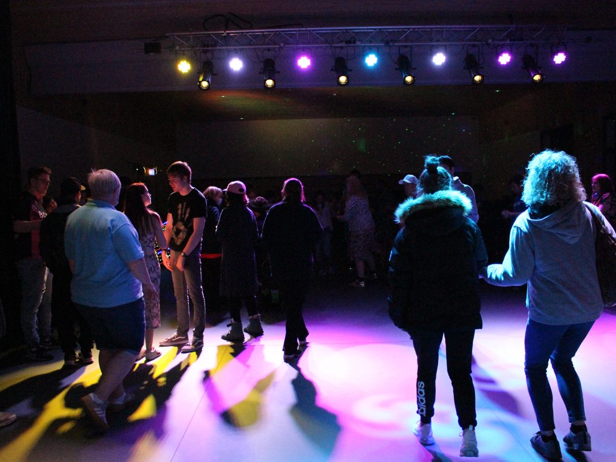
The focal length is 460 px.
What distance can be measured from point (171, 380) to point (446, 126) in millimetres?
10453

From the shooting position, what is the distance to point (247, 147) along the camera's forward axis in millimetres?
11856

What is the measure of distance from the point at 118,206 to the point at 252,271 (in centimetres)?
130

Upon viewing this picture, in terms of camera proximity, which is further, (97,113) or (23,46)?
(97,113)

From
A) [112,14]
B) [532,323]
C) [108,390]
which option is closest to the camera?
[532,323]

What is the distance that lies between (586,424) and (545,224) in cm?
129

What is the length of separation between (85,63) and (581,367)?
7065 mm

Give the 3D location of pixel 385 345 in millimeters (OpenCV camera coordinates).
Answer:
(666, 989, 3974)

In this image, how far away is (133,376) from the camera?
11.2ft

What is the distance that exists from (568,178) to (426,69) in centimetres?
515

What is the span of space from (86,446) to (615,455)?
8.82ft

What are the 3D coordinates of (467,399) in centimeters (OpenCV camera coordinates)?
(78, 82, 225)

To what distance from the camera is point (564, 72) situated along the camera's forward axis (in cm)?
679

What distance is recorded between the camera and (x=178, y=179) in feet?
12.3

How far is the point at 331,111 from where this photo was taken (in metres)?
10.9

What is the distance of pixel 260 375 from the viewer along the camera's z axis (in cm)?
336

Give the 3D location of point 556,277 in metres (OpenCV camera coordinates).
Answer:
(1.13, 0.21, 2.11)

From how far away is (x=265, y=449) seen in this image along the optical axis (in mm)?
2377

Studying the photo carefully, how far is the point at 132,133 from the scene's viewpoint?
396 inches

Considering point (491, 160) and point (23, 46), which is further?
point (491, 160)

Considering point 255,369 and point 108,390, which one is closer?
point 108,390

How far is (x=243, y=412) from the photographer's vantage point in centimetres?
279

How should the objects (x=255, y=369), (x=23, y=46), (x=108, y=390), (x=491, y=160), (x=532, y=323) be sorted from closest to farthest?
(x=532, y=323) → (x=108, y=390) → (x=255, y=369) → (x=23, y=46) → (x=491, y=160)
